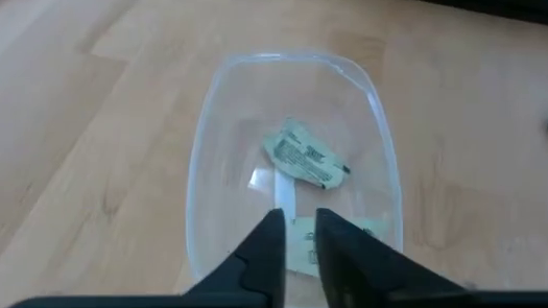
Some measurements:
> i need the depth for pixel <252, 71>
A: 35.7 cm
B: 24.7 cm
C: 51.5 cm
B
> Checking: how far is pixel <29, 265> from pixel <514, 81>?
A: 34.1 cm
B: 48.7 cm
A
> how far is it pixel <105, 245> to pixel <176, 238>
A: 2.0 cm
B: 3.7 cm
B
> Estimate how far from the lens pixel <176, 238> is.
A: 17.8 cm
B: 9.8 cm
A
> Estimate the true distance between pixel <252, 71> and pixel <241, 182>.
A: 2.3 cm
B: 9.1 cm
C: 4.6 cm
B
> depth from camera for pixel <514, 81>
A: 51.4 cm
B: 198.2 cm
C: 26.2 cm
D: 101.0 cm
C
> Quick one: depth of pixel <105, 245>?
A: 17.4 cm
B: 30.7 cm
A
> Identify whichever of pixel <347, 266> and pixel <241, 182> lies farther from the camera.
A: pixel <241, 182>
B: pixel <347, 266>
A
